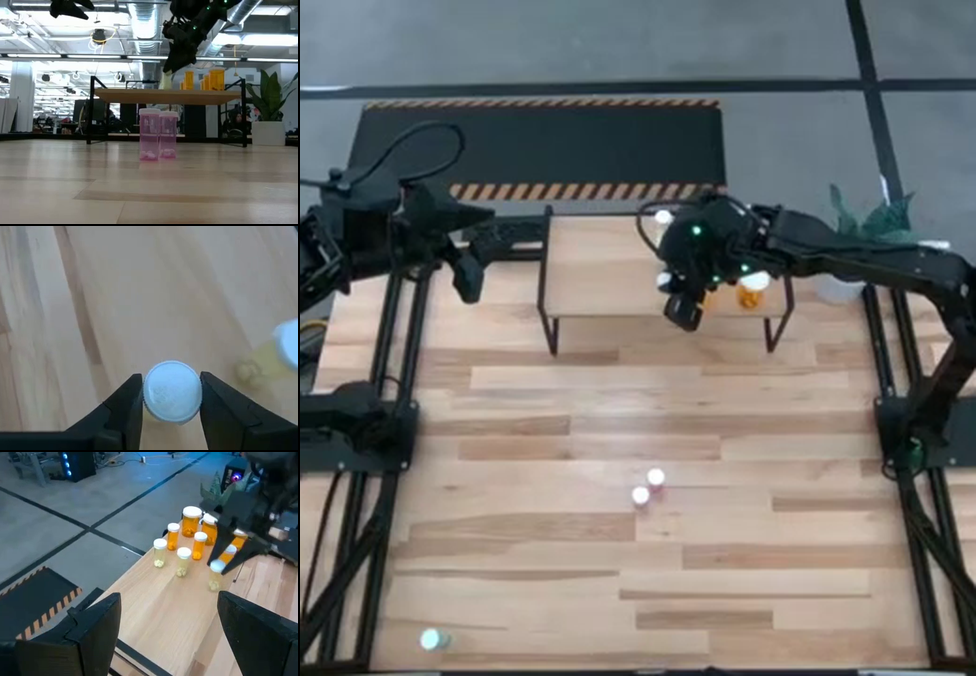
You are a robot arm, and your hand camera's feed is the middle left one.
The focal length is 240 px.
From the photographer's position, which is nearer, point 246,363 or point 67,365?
point 246,363

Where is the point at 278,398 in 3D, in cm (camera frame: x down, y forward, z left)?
(4.2, 16.0, -8.9)

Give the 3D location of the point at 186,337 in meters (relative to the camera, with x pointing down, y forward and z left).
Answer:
(0.000, 0.173, -0.028)

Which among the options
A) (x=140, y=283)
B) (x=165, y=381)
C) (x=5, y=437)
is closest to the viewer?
(x=5, y=437)

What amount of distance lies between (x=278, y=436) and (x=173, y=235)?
0.624 ft

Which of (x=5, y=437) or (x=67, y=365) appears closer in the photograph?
(x=5, y=437)

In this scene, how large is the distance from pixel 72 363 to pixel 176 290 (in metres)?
0.190

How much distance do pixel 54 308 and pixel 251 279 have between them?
264mm

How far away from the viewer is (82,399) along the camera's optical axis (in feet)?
0.972

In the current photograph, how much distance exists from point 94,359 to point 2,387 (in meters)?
0.123

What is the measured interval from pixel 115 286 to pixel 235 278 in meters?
0.097

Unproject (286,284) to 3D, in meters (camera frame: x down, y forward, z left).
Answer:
(-0.043, 0.192, -0.111)

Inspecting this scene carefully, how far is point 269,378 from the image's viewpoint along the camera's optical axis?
159mm

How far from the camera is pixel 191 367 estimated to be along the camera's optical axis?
0.166 m

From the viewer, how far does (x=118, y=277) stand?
188 mm

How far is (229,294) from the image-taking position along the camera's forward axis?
18.7cm

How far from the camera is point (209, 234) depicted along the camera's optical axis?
0.207 m

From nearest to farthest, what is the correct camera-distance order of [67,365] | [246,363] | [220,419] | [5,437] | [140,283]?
[5,437] < [220,419] < [246,363] < [140,283] < [67,365]

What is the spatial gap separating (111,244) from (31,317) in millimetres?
196

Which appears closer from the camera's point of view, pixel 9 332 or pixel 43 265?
pixel 9 332

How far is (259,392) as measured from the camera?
16.1 cm

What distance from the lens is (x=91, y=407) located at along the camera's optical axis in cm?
29.4

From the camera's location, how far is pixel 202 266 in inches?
7.68
